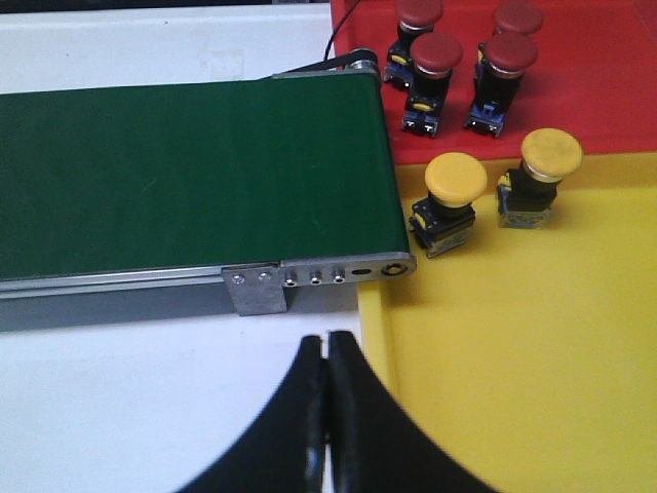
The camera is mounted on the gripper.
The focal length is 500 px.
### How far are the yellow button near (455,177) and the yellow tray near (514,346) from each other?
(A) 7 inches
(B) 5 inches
B

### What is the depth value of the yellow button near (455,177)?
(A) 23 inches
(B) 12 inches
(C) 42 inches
B

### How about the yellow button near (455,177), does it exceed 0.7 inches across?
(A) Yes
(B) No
A

